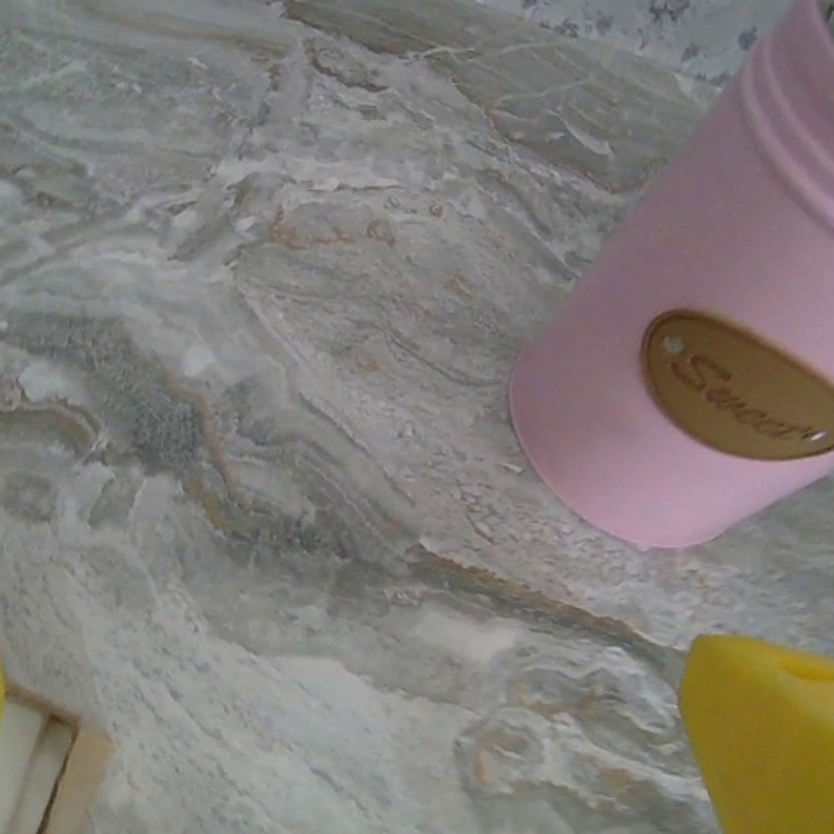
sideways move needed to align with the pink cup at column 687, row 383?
9.7 cm to the right
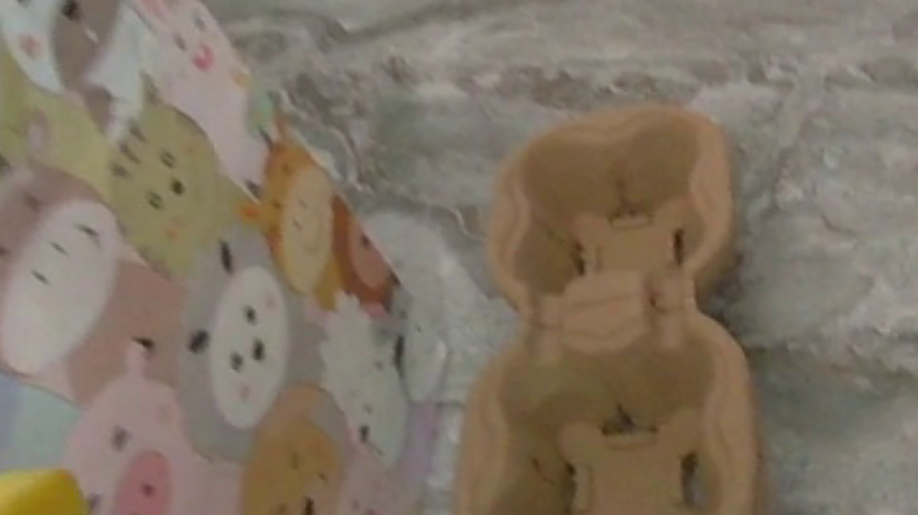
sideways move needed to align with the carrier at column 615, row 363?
1.6 cm to the right
